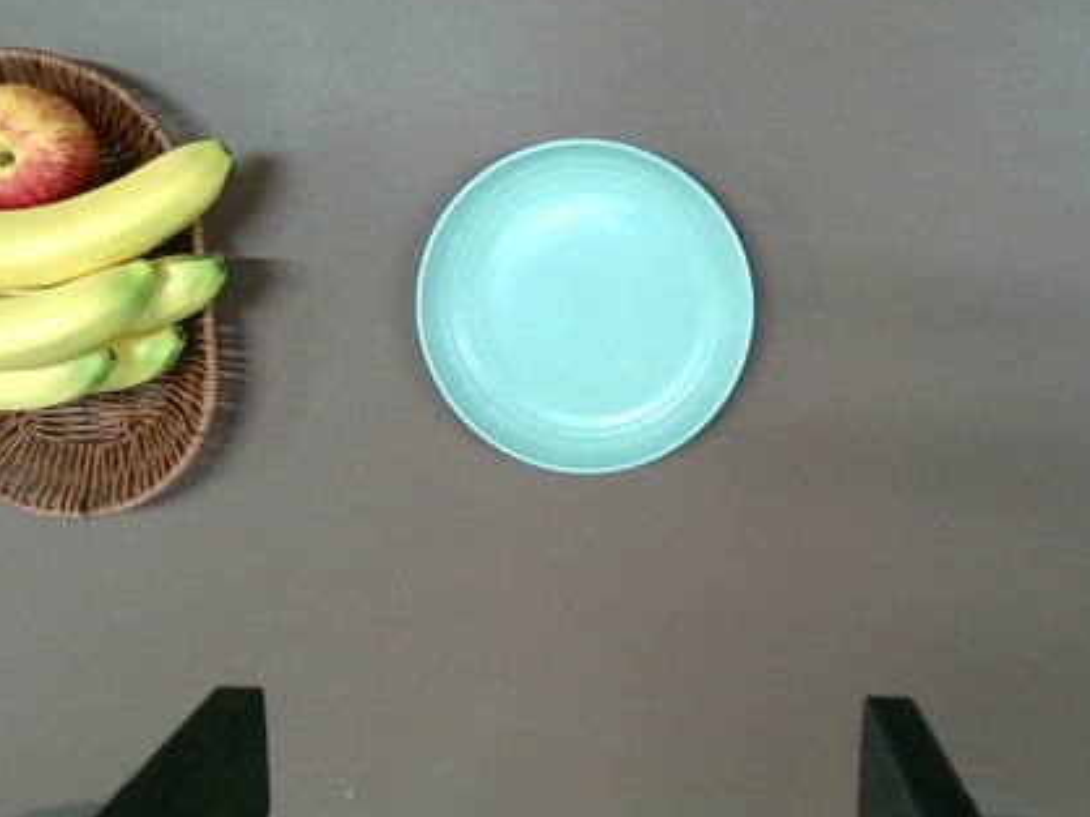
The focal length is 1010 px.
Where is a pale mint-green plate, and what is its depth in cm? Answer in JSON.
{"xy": [585, 306], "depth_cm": 61.8}
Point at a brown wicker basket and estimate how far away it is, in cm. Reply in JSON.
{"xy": [61, 452], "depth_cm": 63.8}
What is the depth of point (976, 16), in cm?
57.8
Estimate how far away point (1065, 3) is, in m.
0.575
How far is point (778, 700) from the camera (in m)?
0.670
